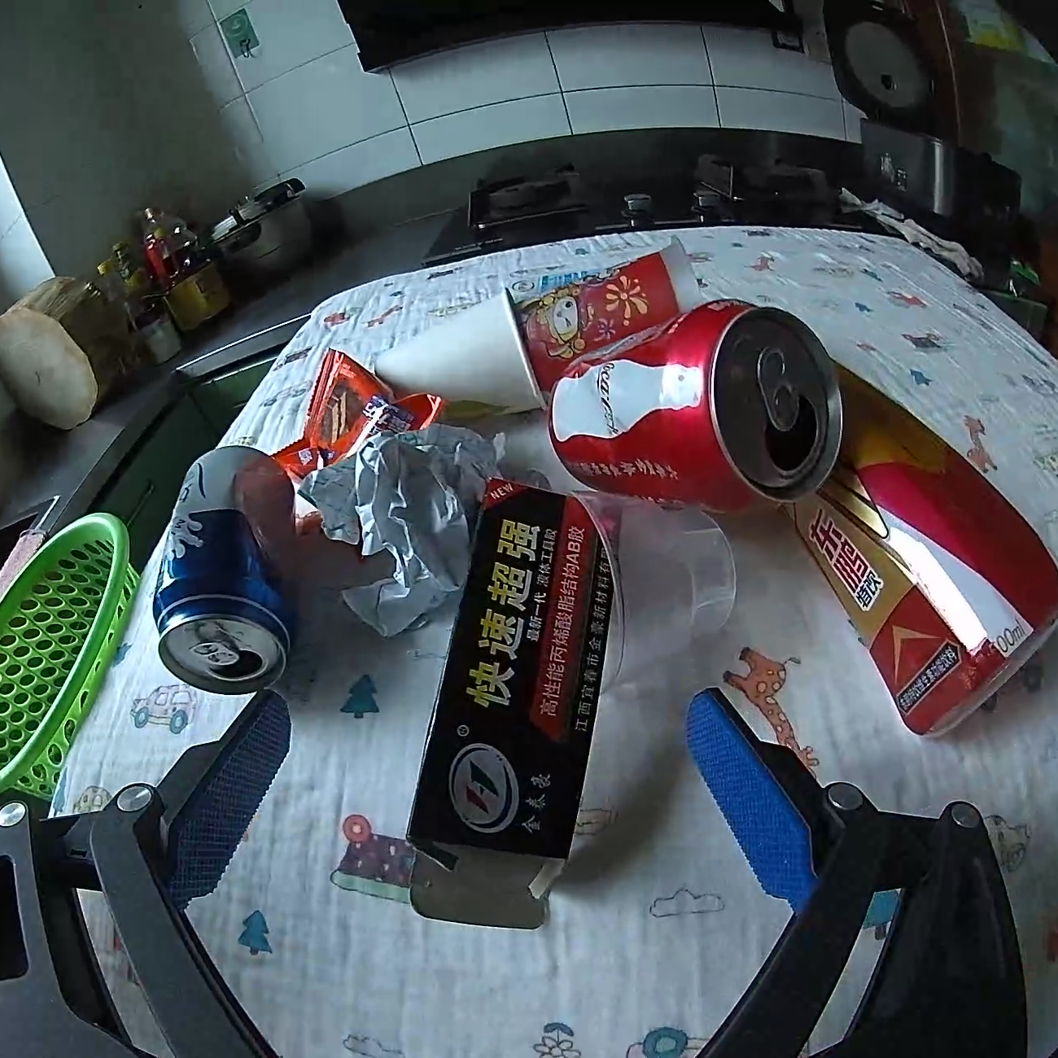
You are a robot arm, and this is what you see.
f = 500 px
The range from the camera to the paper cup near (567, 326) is 22.1 cm.
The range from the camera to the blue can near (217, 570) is 17.1 cm.
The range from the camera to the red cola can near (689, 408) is 11.5 cm.
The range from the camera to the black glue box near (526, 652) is 13.3 cm.
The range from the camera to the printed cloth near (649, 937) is 10.9 cm.
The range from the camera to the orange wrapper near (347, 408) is 24.5 cm.
